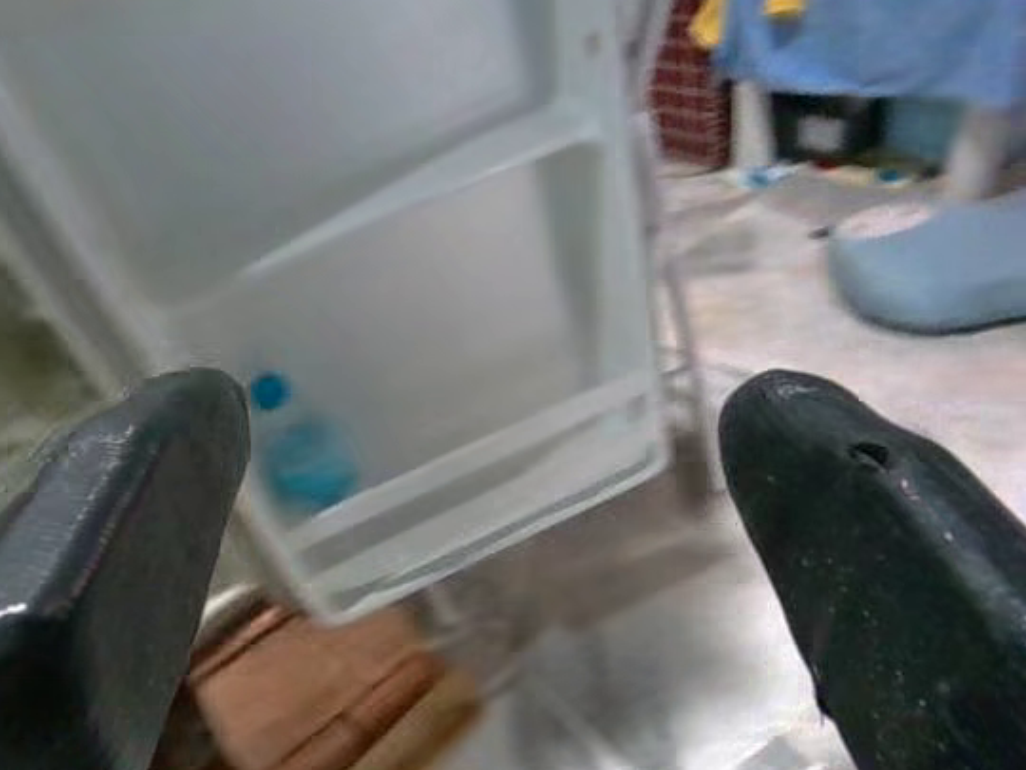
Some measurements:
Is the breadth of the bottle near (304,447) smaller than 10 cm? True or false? True
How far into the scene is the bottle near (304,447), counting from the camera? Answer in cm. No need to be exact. 64
